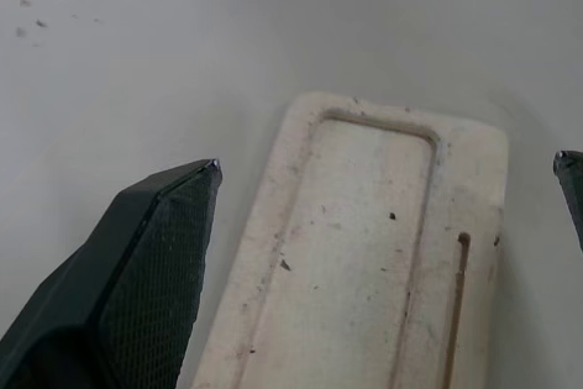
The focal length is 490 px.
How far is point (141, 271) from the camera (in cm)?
6.6
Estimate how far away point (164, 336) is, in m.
0.071
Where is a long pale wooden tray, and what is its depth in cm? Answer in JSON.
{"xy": [350, 336], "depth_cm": 11.9}
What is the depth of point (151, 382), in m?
0.067
